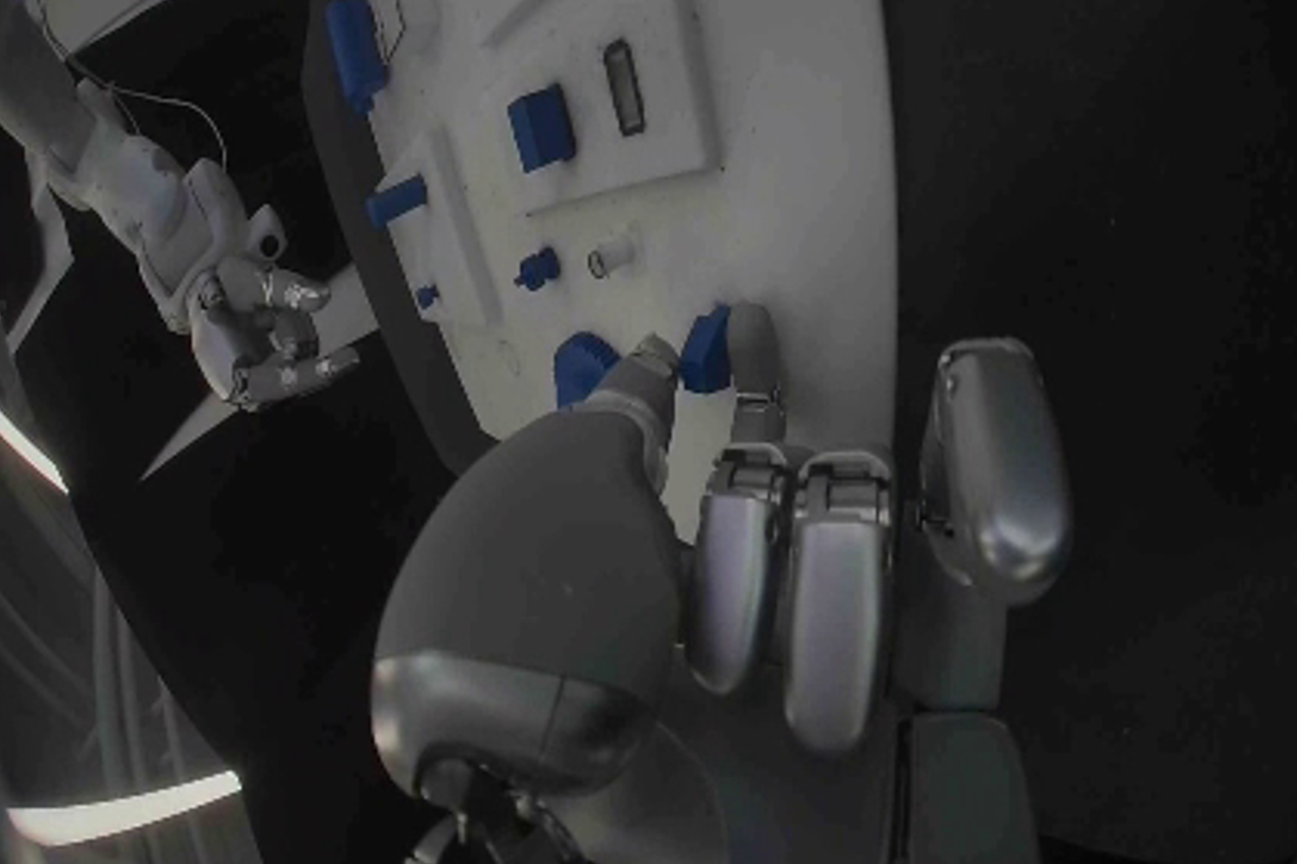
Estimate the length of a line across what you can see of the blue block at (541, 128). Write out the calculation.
Physical size: about 2.2 cm
Edges: (530, 93), (554, 164)
Size in pixels = sqrt((554 - 530)^2 + (164 - 93)^2) = 75 px
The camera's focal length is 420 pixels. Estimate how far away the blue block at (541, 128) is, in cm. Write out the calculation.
Distance = focal length * physical size / size in pixels = 420 * 2.2 / 75 = 12.3 cm
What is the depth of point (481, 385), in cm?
33.3
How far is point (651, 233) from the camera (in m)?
0.15
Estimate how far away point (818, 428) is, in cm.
14.2
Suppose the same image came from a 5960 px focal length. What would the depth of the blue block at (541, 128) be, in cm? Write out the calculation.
Distance = focal length * physical size / size in pixels = 5960 * 2.2 / 75 = 174.8 cm
